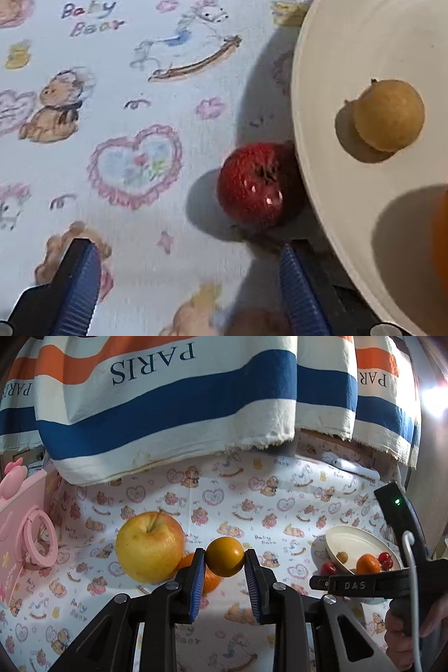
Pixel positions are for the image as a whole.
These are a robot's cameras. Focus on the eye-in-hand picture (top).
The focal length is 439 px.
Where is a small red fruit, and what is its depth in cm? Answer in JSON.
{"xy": [254, 183], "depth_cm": 12.4}
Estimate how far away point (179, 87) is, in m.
0.174
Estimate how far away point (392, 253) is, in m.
0.115
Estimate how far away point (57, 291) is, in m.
0.092
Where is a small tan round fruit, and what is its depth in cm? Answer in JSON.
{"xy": [390, 115], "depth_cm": 12.2}
